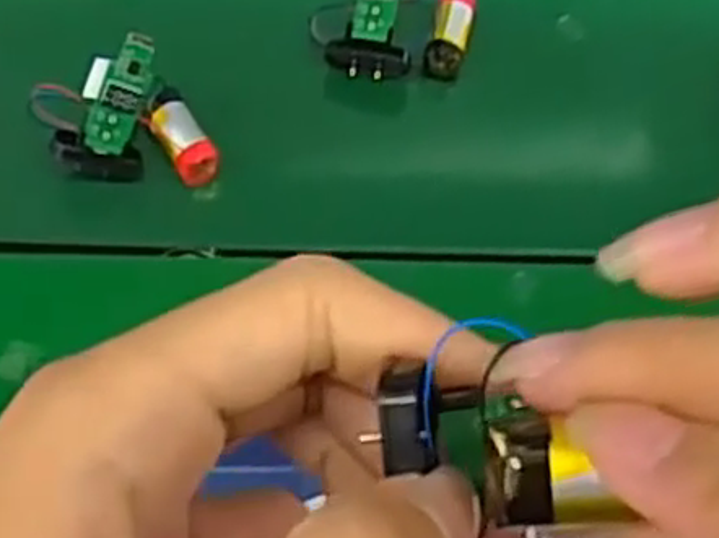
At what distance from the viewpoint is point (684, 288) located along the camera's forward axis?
0.513ft

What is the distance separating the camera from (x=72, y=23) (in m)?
0.461

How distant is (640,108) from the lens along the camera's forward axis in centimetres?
45.0

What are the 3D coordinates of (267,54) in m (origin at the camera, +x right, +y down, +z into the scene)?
(-0.038, -0.088, 0.462)

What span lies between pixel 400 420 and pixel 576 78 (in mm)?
321

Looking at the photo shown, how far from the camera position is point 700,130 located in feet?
1.459

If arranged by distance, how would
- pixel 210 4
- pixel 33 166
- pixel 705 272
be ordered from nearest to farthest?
1. pixel 705 272
2. pixel 33 166
3. pixel 210 4

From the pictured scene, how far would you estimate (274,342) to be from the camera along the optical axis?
0.553ft

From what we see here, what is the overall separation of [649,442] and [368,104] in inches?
13.03

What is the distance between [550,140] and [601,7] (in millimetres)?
67

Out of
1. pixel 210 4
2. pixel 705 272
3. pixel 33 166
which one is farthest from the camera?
pixel 210 4

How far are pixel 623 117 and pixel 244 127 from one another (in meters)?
0.151

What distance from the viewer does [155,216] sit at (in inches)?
16.79

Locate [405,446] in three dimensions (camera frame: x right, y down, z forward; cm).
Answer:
(0.7, 2.6, 16.1)

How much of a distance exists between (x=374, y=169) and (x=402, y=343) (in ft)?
0.909

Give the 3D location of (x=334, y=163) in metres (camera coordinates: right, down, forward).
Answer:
(-0.010, -0.042, 0.447)

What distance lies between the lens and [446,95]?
458 millimetres

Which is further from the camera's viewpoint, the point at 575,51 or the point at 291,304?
the point at 575,51

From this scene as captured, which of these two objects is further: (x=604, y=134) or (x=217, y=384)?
(x=604, y=134)

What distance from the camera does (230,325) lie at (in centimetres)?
16.6

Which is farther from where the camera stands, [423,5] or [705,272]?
[423,5]

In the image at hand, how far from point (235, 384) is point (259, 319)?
11mm

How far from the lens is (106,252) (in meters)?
0.413
